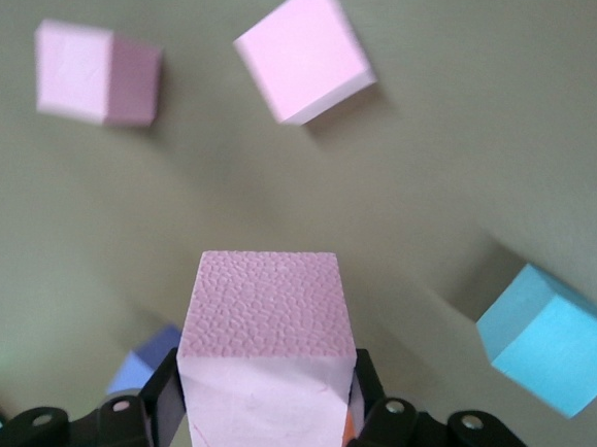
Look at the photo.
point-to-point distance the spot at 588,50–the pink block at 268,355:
11 inches
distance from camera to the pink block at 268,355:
5 inches
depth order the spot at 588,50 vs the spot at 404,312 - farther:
the spot at 404,312
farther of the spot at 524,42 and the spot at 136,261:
the spot at 136,261
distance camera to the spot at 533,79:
11 inches
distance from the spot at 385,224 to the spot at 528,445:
9 inches
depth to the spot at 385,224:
12 inches
